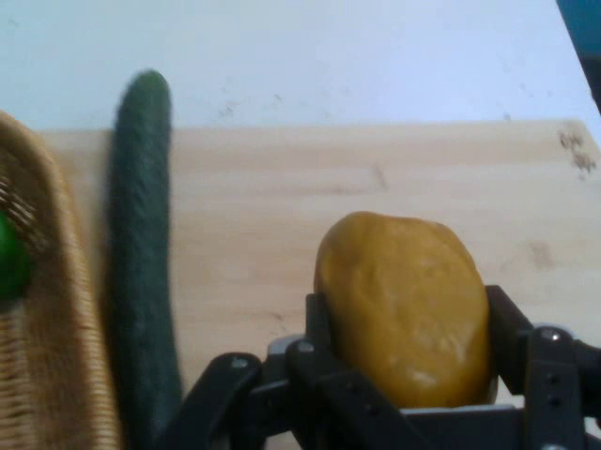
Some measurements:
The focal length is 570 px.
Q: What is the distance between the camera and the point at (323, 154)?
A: 411 mm
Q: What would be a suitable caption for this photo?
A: A robot gripper holds a yellow-brown, rounded item above a wooden board, beside a cucumber and a wicker basket.
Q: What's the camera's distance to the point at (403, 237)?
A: 168 mm
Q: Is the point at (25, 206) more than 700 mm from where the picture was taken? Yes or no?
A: No
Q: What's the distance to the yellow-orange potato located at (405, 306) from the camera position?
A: 150 mm
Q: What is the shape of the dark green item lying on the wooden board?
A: It is long, narrow and roughly cylindrical, with a rounded end.
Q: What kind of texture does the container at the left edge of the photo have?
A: Woven, like wicker
